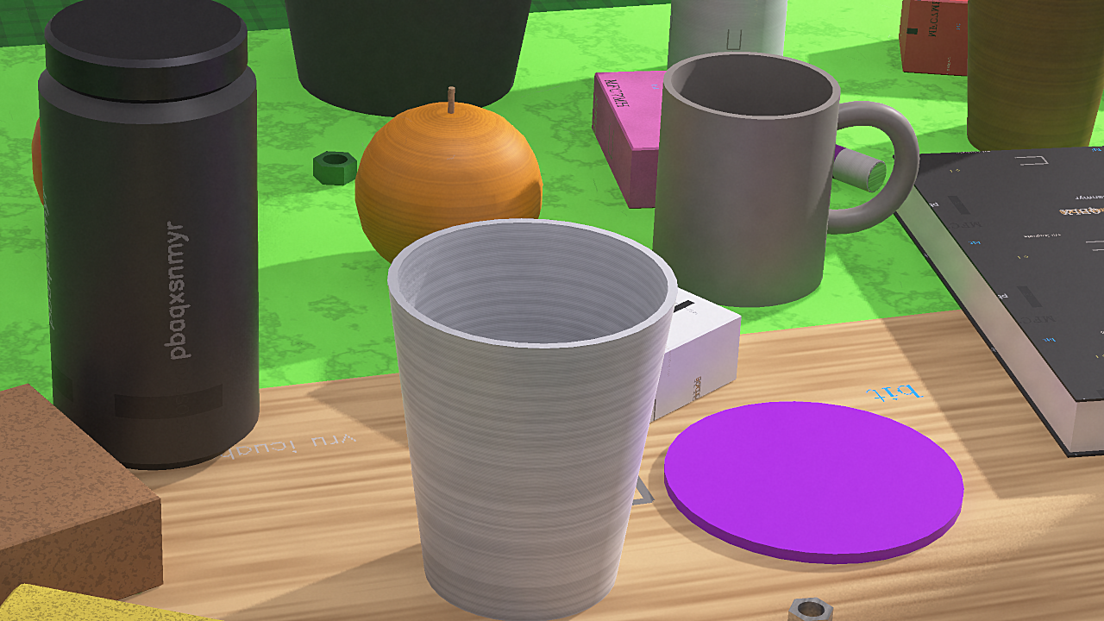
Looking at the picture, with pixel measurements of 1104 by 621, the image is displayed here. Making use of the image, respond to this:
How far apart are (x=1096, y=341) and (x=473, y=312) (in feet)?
0.825

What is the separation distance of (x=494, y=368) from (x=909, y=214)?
1.202ft

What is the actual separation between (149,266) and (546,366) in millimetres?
159

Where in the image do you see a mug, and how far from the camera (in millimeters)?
[761, 175], 1034 millimeters

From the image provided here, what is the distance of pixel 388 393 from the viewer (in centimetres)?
98.5

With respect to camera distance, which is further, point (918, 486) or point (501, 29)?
point (501, 29)

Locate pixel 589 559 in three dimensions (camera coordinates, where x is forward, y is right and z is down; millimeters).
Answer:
(851, 12, 78)

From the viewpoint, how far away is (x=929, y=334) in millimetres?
1044

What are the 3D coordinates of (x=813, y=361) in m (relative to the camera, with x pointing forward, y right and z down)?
(1.020, 0.098, 0.019)

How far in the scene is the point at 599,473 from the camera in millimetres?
831

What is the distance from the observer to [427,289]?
2.828ft

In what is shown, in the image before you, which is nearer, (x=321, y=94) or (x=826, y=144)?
(x=826, y=144)

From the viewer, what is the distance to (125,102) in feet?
2.841

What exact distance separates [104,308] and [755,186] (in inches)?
10.56

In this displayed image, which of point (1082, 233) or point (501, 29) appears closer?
point (1082, 233)

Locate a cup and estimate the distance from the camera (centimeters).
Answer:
(527, 412), 81.0 centimeters

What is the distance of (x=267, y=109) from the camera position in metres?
1.214

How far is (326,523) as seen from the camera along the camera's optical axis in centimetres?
90.3

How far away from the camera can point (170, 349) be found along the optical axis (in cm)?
90.3
